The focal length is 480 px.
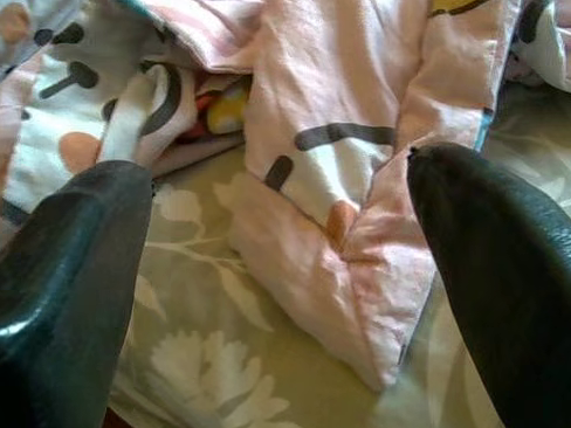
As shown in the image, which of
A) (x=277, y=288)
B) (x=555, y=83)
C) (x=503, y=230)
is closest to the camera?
(x=503, y=230)

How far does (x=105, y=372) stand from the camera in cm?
7.4

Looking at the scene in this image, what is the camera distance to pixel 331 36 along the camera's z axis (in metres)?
0.266

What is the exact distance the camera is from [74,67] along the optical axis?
285 millimetres

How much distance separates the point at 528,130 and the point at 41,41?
37.7 centimetres

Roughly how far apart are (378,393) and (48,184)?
0.214 metres

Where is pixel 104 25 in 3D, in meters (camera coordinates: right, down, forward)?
(-0.113, -0.118, 0.284)

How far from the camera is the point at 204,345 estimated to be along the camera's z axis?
26.6 cm

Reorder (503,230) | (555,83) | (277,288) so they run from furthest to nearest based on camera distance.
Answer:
(555,83) → (277,288) → (503,230)

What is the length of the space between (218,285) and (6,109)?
192 mm

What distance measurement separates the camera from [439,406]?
22.0 centimetres

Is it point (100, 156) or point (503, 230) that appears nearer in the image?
point (503, 230)

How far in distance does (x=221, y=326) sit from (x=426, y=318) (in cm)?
11.0

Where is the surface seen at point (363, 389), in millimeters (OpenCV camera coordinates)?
(37, 86, 231)

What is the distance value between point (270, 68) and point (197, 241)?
0.368 ft

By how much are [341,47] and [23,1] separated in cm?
28.1

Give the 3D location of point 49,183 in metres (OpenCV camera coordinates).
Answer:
(-0.138, -0.018, 0.269)

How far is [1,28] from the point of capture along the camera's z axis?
1.189 feet

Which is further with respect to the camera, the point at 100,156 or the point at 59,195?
the point at 100,156

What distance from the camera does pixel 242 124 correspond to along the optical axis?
301mm

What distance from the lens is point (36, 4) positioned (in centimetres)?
37.4

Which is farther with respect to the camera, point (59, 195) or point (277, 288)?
point (277, 288)

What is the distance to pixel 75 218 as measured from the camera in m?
0.068
